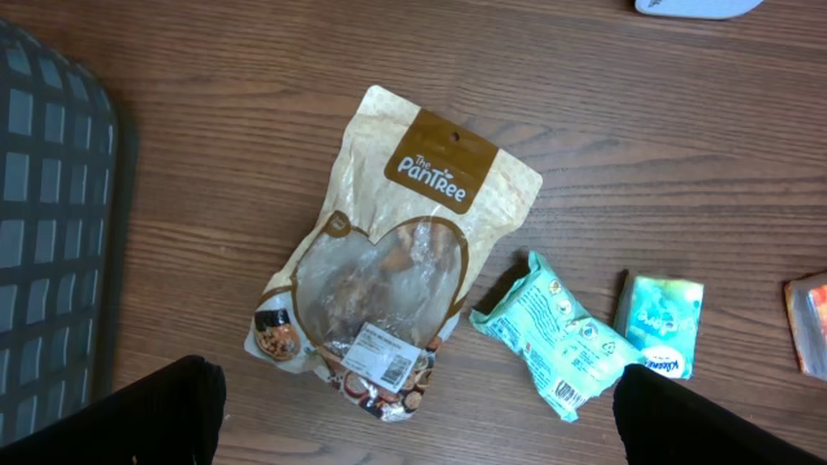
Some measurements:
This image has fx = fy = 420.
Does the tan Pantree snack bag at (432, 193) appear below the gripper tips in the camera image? no
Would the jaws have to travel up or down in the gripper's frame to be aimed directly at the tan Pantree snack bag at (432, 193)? down
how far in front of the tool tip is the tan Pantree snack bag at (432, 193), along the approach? 21.6 centimetres
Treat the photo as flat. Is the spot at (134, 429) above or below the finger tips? below
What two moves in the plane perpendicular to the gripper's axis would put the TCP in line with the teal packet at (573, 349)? 11.7 centimetres to the right and 14.1 centimetres down
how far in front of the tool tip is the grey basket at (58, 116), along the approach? 18.2 centimetres
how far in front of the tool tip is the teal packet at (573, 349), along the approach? 17.0 centimetres
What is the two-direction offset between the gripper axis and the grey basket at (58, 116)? 21.3 centimetres to the left and 2.5 centimetres up
